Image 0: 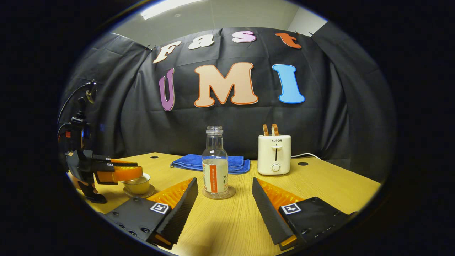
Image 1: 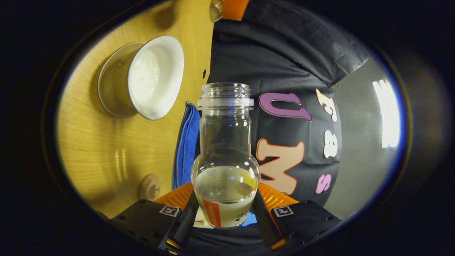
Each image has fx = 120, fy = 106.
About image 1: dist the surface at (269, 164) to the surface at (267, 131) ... 0.20 meters
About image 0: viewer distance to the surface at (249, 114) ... 0.61 meters
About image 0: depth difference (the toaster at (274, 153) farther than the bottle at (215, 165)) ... 0.13 meters
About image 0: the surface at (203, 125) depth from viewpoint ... 0.66 meters
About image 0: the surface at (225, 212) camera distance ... 0.19 meters
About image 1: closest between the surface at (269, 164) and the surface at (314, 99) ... the surface at (269, 164)
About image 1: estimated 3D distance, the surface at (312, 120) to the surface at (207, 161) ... 0.85 meters
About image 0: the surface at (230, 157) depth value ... 0.58 meters
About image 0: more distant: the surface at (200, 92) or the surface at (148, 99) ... the surface at (148, 99)
